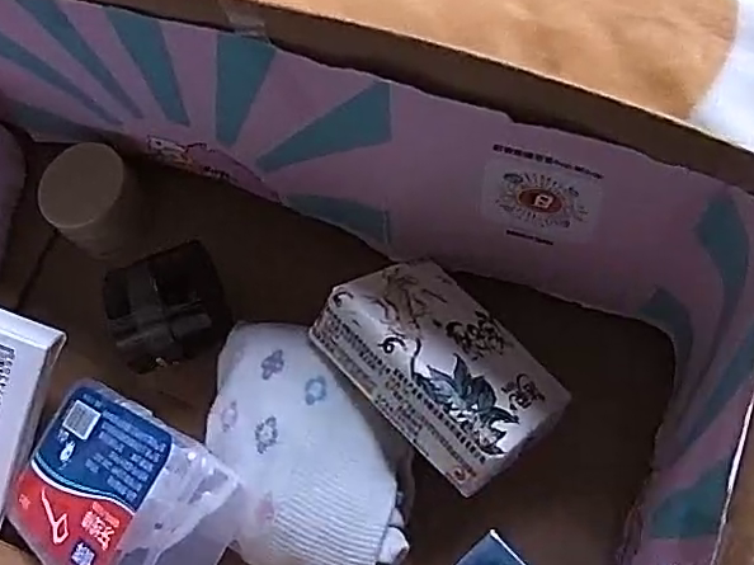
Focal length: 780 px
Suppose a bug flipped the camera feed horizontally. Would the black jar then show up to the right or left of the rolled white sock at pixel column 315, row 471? right
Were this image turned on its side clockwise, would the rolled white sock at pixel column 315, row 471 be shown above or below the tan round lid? below
